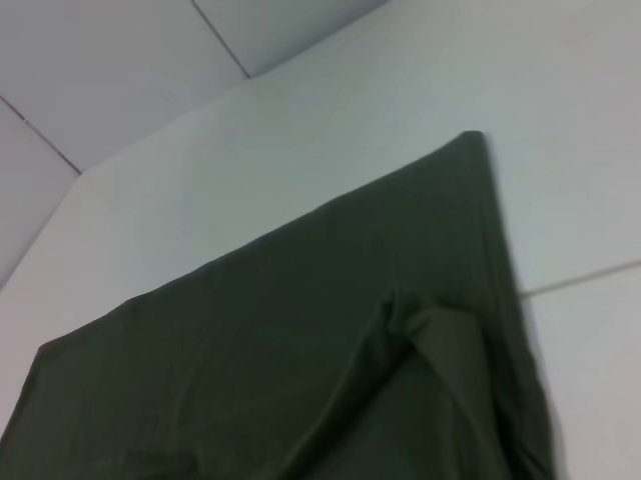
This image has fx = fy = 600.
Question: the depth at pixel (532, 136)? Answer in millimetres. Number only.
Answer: 444

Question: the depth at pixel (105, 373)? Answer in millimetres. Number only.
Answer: 561

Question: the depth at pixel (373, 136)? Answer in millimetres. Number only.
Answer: 582

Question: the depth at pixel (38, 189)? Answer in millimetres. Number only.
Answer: 1019

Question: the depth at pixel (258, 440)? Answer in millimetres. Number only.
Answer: 388

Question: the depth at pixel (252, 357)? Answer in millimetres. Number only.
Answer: 451

